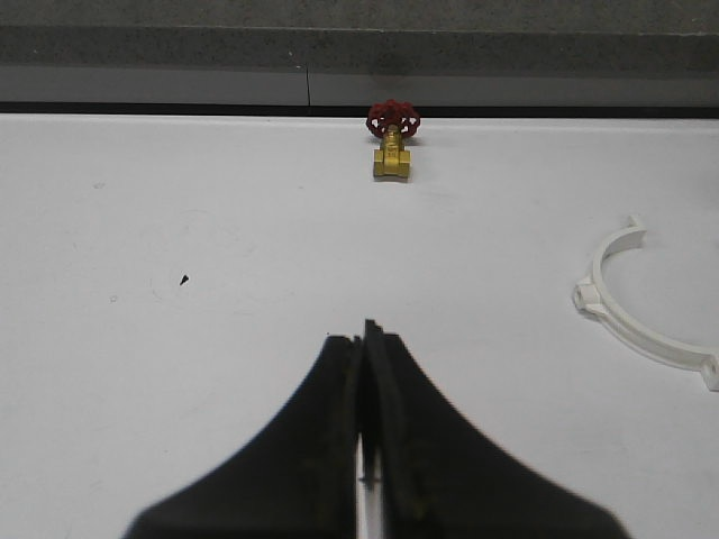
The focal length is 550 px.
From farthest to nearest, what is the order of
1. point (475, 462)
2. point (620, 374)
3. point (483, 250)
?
point (483, 250), point (620, 374), point (475, 462)

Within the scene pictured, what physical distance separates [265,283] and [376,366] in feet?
1.080

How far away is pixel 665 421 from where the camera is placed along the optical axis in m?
0.346

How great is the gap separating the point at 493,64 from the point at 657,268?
24.0 centimetres

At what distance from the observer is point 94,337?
389 mm

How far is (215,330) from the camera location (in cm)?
39.4

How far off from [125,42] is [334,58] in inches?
7.69

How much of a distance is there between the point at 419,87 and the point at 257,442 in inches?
20.52

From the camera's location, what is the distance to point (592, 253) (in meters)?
0.447

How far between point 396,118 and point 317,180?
9.4 cm

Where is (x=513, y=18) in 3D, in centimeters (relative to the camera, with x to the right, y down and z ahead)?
(14.5, -21.3, 52.4)

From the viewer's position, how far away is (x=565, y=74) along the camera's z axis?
541 millimetres

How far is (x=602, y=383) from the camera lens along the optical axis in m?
0.364

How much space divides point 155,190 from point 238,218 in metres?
0.088

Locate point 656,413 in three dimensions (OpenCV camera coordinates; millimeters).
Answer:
(186, 106, 349)

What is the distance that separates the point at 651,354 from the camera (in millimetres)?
377

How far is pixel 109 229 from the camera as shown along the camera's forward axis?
46.4 centimetres

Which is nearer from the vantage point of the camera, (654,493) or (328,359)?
(328,359)

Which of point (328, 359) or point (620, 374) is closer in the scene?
point (328, 359)

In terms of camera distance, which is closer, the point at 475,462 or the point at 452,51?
the point at 475,462

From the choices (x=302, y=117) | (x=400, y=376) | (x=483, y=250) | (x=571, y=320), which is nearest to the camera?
(x=400, y=376)

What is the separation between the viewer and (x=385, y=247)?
1.480ft

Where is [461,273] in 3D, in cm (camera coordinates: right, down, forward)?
(7.9, 2.3, 43.2)
